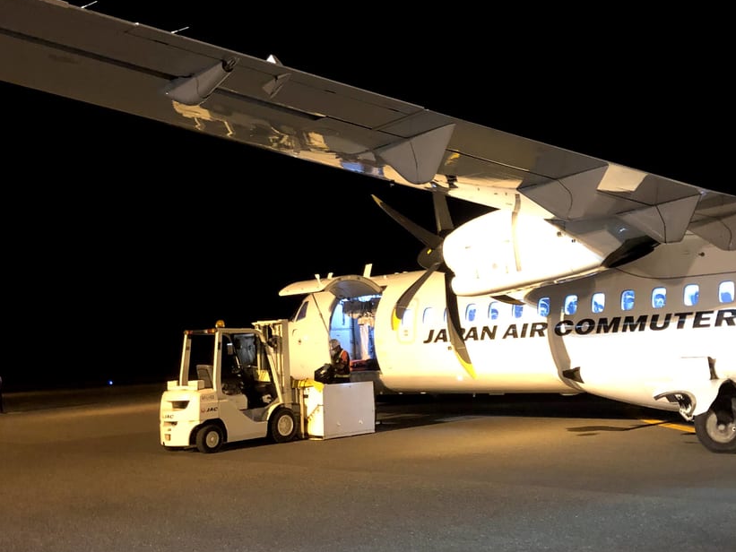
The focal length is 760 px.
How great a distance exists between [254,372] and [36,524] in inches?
248

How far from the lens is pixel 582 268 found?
10.2 metres

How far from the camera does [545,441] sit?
11992 mm

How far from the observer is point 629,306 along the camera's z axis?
11.2 metres

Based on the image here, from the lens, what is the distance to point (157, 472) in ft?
35.2

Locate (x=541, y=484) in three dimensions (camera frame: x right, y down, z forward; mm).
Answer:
(1939, 2325, 8567)

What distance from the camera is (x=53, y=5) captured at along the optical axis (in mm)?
4970

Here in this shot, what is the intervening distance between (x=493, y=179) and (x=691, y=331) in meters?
4.29

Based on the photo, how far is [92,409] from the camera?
22927mm

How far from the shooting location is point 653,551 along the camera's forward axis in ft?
19.1

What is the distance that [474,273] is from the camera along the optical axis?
36.9ft

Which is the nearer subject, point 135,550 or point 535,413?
point 135,550

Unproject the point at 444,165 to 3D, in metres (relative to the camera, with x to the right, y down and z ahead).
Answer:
(0.79, -1.14, 7.78)

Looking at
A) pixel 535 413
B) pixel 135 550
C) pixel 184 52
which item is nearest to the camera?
pixel 184 52

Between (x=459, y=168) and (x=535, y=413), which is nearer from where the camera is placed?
(x=459, y=168)

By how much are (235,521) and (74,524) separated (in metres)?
1.65

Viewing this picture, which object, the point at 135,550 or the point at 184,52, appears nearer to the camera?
the point at 184,52

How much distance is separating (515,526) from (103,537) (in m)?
3.76

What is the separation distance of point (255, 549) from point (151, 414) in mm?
14981

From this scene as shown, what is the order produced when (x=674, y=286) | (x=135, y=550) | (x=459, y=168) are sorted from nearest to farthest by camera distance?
1. (x=135, y=550)
2. (x=459, y=168)
3. (x=674, y=286)

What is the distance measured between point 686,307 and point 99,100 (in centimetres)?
816

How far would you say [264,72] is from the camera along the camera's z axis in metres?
5.80

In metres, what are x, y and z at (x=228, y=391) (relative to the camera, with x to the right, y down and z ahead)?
(-2.38, 1.96, 13.29)
